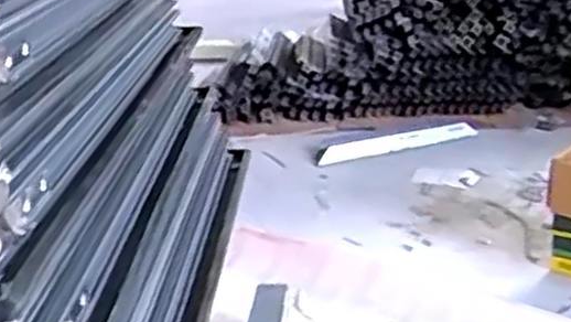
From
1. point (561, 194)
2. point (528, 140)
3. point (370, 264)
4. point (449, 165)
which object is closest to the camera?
point (561, 194)

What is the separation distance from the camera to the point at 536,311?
1484 millimetres

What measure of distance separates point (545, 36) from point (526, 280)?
108.7 cm

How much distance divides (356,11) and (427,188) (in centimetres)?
68.0

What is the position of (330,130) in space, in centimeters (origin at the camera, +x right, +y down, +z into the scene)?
(13.4, -9.1, 251.1)

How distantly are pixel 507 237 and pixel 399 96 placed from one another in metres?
0.883

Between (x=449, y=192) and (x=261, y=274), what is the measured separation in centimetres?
61.1

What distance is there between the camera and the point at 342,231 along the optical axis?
1875 millimetres

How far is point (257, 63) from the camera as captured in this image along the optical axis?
2.697 meters

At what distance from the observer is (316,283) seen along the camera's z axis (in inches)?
64.90

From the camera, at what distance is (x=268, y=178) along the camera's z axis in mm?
2202

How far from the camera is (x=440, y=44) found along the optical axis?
8.265 feet

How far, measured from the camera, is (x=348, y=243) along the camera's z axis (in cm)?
180.2

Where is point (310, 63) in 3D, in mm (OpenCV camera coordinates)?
(78, -305, 2614)

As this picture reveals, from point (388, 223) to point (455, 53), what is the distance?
32.90 inches

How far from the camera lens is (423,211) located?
77.68 inches

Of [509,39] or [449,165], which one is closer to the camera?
[449,165]

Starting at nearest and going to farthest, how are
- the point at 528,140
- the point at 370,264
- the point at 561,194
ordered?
the point at 561,194, the point at 370,264, the point at 528,140

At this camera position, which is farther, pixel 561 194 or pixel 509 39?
pixel 509 39

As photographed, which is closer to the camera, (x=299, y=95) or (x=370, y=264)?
(x=370, y=264)

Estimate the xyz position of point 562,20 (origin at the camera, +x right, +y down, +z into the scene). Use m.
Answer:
(0.827, -0.419, 2.465)

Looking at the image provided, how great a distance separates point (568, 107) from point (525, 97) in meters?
0.144

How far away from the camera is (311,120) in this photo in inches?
102.83
